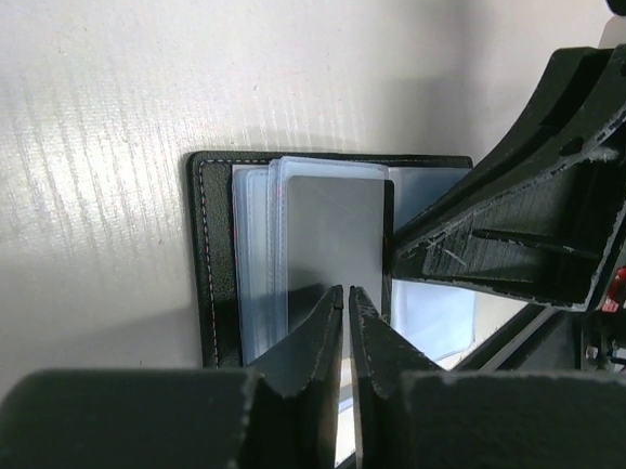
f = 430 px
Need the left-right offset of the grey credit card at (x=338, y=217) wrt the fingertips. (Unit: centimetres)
Looks like 0.2 cm left.
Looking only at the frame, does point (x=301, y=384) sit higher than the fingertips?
No.
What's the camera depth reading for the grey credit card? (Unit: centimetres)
I'd say 14.9 cm.
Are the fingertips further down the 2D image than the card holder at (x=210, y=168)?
Yes.
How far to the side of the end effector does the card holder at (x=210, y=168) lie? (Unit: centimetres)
Close to 3.8 cm left.
